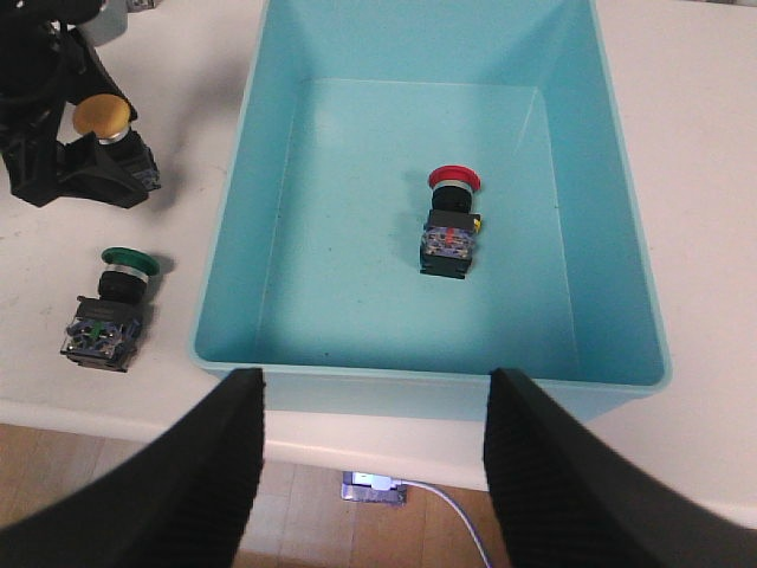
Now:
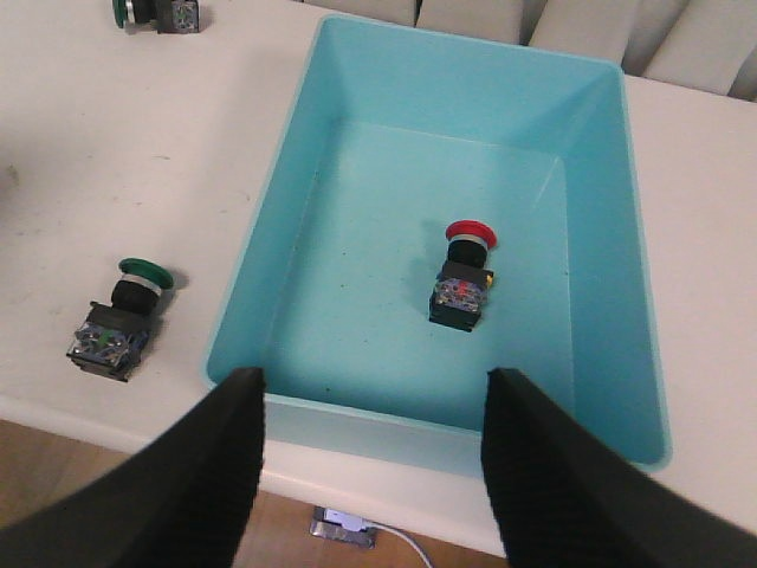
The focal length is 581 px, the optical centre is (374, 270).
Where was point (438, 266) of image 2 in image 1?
[424, 217]
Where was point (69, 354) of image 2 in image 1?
[63, 351]
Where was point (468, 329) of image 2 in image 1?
[461, 276]
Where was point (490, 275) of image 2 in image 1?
[477, 218]
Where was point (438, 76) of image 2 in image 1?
[401, 19]
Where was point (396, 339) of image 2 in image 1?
[390, 295]
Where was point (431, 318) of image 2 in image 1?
[422, 270]
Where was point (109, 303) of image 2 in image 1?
[96, 296]
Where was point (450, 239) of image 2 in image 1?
[433, 187]
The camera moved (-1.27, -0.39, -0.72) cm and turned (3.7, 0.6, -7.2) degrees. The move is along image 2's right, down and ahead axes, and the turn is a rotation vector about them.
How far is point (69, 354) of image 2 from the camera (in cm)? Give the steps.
Same point in image 1: (63, 351)
Lens distortion: small
Corrected for the turn = (63, 351) rotated by (-3.7, -0.6, 7.2) degrees = (42, 349)
Shift in x = 42 - 69 = -27 px
Pixels from centre = 42 - 374 = -332 px
Depth = (focal length × move right - pixels from centre × move ahead) / shift = (581 × (-1.27) - (-332) × (-0.72)) / (-27) = (-737.87 - 239.04) / (-27) = -976.91 / (-27) = 36.2 cm
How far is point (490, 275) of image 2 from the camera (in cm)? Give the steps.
Same point in image 1: (477, 218)
Lens distortion: small
Corrected for the turn = (477, 218) rotated by (-3.7, -0.6, 7.2) degrees = (474, 268)
Shift in x = 474 - 490 = -16 px
Pixels from centre = 474 - 374 = 100 px
Depth = (focal length × move right - pixels from centre × move ahead) / shift = (581 × (-1.27) - 100 × (-0.72)) / (-16) = (-737.87 - (-72)) / (-16) = -665.87 / (-16) = 41.6 cm
